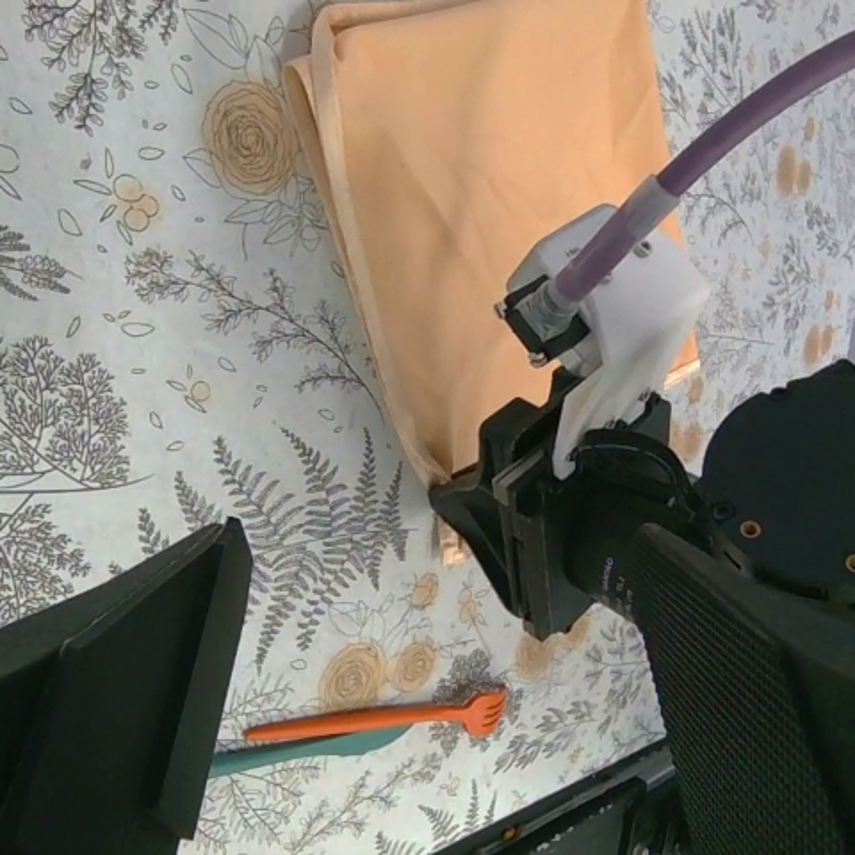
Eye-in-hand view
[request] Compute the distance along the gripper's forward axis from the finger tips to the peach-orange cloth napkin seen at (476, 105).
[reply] The approach depth from the fingertips to the peach-orange cloth napkin seen at (476, 105) is about 25.3 centimetres.
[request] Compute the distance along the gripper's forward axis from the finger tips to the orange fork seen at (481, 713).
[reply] The approach depth from the fingertips to the orange fork seen at (481, 713) is about 6.8 centimetres.
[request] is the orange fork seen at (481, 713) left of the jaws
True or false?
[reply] False
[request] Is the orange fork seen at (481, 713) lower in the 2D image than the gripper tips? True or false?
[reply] True.
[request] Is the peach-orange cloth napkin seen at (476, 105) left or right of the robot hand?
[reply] From the hand's current position, the peach-orange cloth napkin seen at (476, 105) is to the right.
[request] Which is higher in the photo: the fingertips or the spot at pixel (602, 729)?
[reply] The fingertips are higher in the photo.
